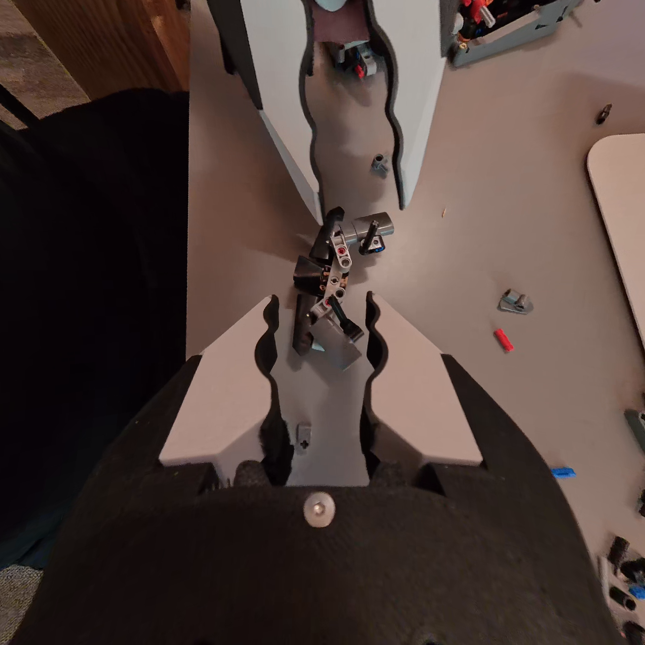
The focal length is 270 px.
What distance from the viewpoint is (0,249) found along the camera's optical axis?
0.138 meters

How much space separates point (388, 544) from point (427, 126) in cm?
16.5

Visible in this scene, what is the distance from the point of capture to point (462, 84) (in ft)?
0.730

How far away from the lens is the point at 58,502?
17.6 cm

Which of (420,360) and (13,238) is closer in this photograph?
(420,360)

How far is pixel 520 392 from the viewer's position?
0.583 ft

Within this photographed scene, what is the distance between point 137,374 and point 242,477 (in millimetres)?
196

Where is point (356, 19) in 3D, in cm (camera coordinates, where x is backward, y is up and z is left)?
(-14.3, 16.0, -1.8)

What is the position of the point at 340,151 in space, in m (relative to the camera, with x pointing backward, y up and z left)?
(-0.207, 0.131, -0.014)

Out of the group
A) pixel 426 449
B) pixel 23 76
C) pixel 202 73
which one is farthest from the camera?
pixel 23 76

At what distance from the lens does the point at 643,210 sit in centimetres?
20.2

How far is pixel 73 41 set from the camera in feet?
1.362

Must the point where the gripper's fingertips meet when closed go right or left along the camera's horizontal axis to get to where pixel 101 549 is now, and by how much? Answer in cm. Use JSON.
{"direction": "left", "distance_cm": 3.9}

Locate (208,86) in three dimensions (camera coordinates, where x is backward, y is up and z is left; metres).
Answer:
(-0.214, 0.187, 0.090)

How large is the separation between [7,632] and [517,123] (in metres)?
1.562

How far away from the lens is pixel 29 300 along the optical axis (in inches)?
5.72

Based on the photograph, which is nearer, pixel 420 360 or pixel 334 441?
pixel 420 360

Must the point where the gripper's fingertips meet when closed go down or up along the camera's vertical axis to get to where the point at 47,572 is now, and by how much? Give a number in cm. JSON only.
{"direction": "down", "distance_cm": 5.7}

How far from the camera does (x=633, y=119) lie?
221 millimetres

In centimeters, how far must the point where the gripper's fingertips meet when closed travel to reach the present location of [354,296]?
4.1

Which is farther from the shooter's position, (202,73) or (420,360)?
(202,73)

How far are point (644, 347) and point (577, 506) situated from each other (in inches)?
4.52

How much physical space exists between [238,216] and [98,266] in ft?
0.338

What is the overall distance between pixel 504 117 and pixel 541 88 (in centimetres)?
4.6

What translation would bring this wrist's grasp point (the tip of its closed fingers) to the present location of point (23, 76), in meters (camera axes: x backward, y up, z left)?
(-0.927, 0.966, 1.194)

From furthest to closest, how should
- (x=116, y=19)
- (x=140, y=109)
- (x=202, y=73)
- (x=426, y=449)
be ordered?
(x=116, y=19) > (x=140, y=109) > (x=202, y=73) > (x=426, y=449)

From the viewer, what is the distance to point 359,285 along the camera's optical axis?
18.8 cm
